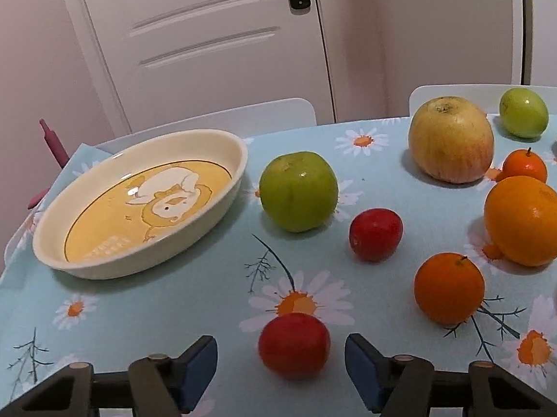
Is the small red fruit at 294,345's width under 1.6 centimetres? nope
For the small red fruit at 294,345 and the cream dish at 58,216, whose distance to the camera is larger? the cream dish
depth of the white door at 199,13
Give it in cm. 96.0 centimetres
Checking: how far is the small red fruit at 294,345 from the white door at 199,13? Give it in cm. 119.8 centimetres
